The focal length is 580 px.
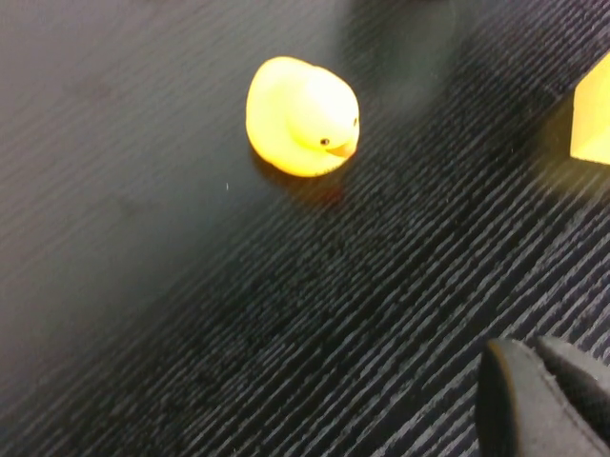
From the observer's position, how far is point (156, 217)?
0.237 m

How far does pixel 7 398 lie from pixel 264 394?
9.2cm

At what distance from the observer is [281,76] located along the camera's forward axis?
0.232 meters

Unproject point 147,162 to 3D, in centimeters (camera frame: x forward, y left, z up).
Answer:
(24.5, 6.7, 3.0)

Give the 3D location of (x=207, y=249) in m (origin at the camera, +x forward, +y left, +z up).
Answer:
(0.234, 0.040, -0.006)

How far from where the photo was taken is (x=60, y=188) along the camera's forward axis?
23.9 centimetres

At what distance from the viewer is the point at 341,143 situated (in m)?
0.220

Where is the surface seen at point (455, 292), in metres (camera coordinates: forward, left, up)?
(0.236, -0.060, -0.024)

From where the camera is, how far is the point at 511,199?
25.1 centimetres

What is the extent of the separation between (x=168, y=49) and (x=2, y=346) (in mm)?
143

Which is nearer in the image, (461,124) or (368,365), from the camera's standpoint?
(368,365)

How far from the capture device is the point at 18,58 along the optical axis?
0.845 ft

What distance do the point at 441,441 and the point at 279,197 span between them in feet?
0.375

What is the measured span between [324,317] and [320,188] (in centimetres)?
5.6

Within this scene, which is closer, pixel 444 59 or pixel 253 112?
pixel 253 112

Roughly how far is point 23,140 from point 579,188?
238 mm

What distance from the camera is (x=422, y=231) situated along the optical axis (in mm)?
243

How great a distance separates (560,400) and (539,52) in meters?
0.231

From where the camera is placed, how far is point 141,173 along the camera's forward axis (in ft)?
0.798

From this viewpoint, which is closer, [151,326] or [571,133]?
[151,326]

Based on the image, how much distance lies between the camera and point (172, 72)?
0.855ft
